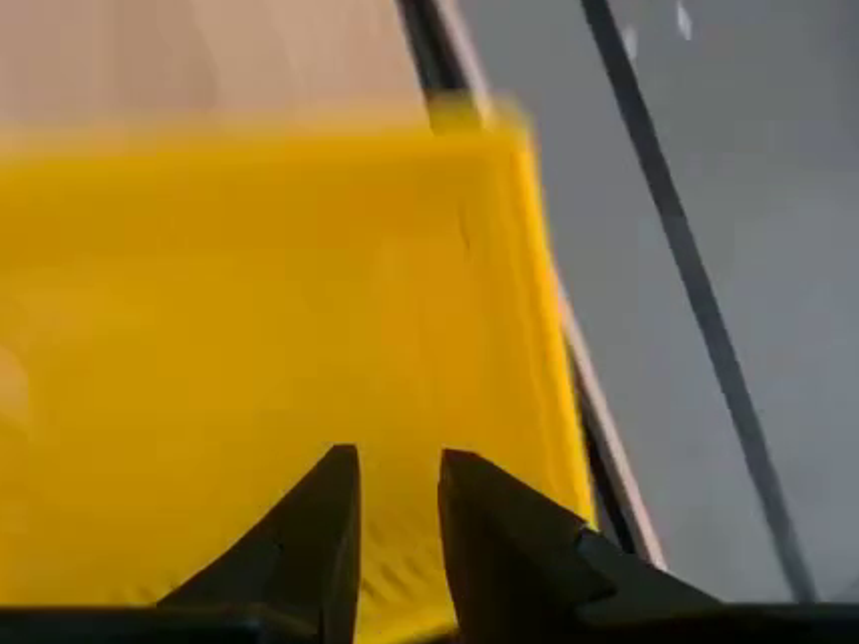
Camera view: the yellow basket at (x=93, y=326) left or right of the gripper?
left
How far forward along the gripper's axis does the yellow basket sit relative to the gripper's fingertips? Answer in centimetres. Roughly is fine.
about 8 centimeters
